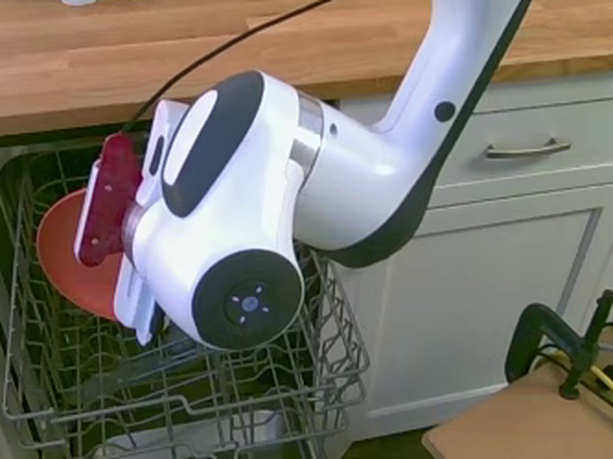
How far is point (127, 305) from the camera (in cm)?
59.2
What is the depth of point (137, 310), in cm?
58.4
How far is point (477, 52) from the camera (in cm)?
44.8
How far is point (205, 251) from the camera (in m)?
0.42
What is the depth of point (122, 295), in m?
0.61
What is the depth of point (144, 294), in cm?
58.4
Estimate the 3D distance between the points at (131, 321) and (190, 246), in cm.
18.0
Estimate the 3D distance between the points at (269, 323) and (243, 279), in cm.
3.7
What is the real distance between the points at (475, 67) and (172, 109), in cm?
25.2
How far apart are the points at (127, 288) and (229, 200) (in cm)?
21.8
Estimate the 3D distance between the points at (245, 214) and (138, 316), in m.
0.20
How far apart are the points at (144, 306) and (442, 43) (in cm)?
31.3
